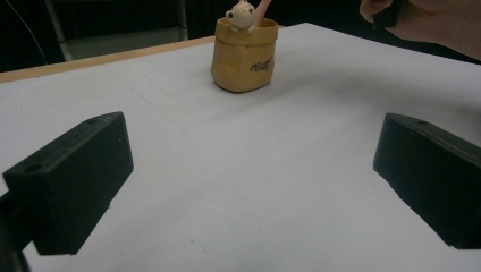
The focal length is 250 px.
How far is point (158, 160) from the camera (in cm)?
20.7
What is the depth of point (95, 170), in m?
0.069
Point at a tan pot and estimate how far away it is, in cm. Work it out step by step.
Pixel: (243, 60)
Opposite edges: (239, 92), (246, 31)
Size in pixels = √((246 - 239)² + (92 - 31)²) = 61 px
Physical size ≈ 7.1 cm
Distance = focal length · physical size / size in pixels = 250 · 7.1 / 61 = 29.1 cm
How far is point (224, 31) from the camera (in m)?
0.279
